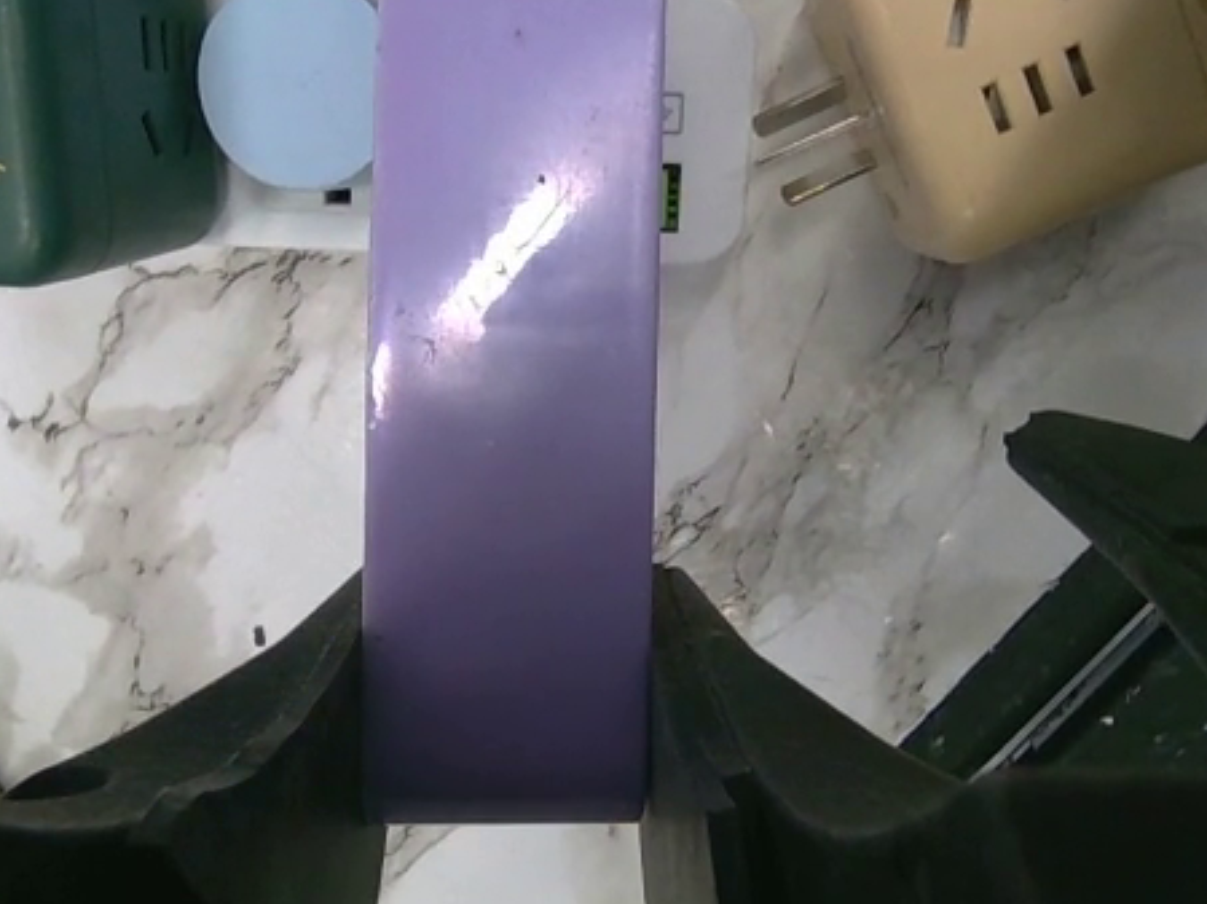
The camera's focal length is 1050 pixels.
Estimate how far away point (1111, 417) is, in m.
0.224
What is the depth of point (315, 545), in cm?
25.6
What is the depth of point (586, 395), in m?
0.112
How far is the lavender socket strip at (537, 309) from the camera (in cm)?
11.1
